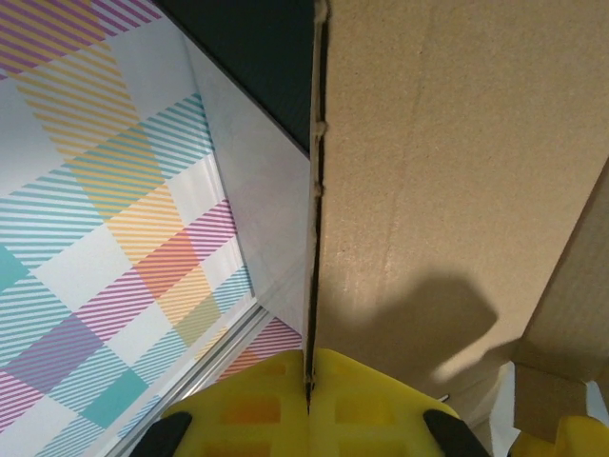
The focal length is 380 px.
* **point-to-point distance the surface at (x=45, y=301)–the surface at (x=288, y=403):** 45 cm.
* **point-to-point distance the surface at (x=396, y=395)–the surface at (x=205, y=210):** 51 cm.
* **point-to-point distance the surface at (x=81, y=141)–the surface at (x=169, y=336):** 38 cm.
